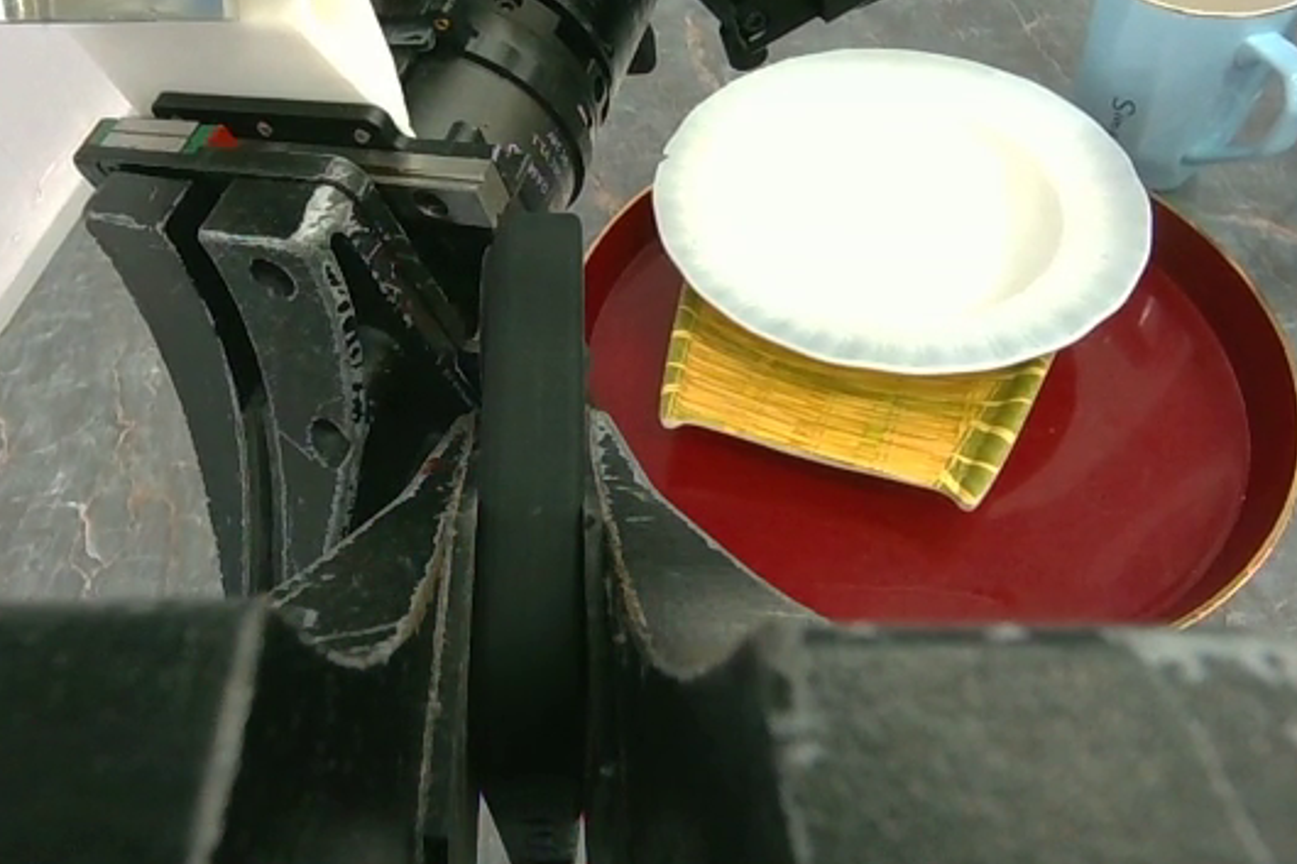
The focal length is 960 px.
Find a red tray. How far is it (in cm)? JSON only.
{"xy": [1148, 485], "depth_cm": 37.4}
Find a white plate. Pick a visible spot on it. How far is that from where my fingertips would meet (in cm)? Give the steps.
Where the fingertips would meet: pixel (534, 436), depth ≈ 14.9 cm
White plate: pixel (909, 214), depth ≈ 44.6 cm
Ahead = object depth − fingertip depth = 44.6 − 14.9 = 29.7 cm
Right of the fingertips ≈ 17.1 cm
Down from the fingertips ≈ -6.6 cm
Distance = √(ahead² + right² + down²) = √(29.7² + 17.1² + (-6.6)²) = 34.9 cm
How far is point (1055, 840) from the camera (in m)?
0.029
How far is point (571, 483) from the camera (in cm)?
10.6
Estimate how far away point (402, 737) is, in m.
0.052
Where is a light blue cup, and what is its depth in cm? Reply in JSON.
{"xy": [1192, 94], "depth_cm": 42.0}
